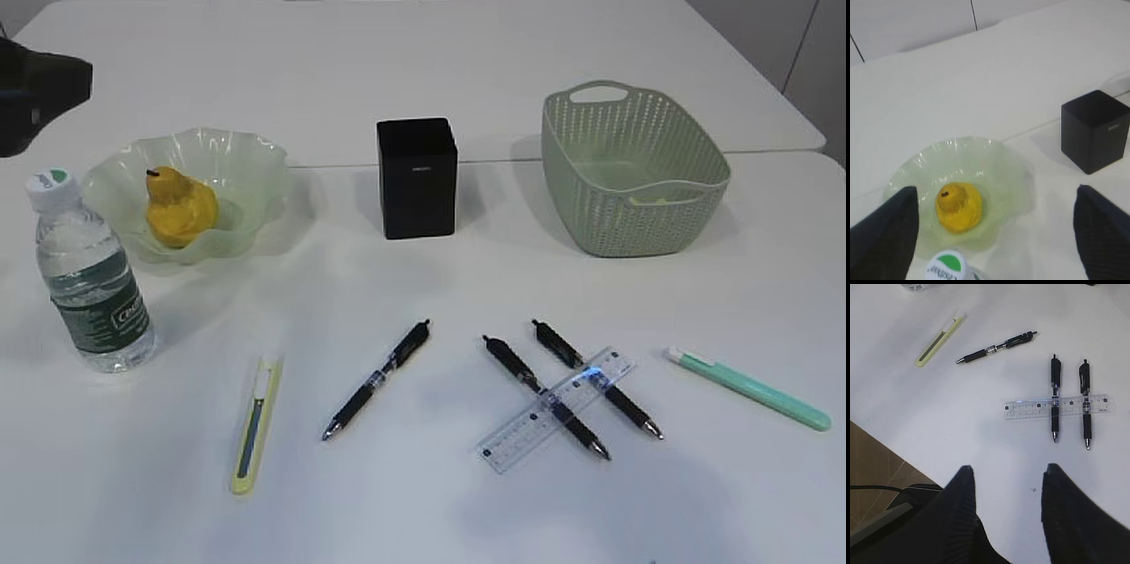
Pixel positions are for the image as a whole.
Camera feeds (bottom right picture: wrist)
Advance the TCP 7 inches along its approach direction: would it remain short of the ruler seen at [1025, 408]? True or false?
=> true
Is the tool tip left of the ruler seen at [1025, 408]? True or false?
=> true
